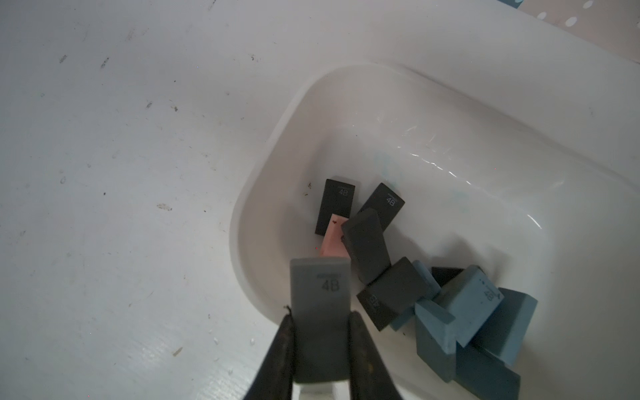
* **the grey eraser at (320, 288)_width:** 2 centimetres
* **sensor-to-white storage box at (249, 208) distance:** 13 centimetres
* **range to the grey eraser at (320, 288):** 9 centimetres
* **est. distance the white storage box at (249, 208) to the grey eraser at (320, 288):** 7 centimetres
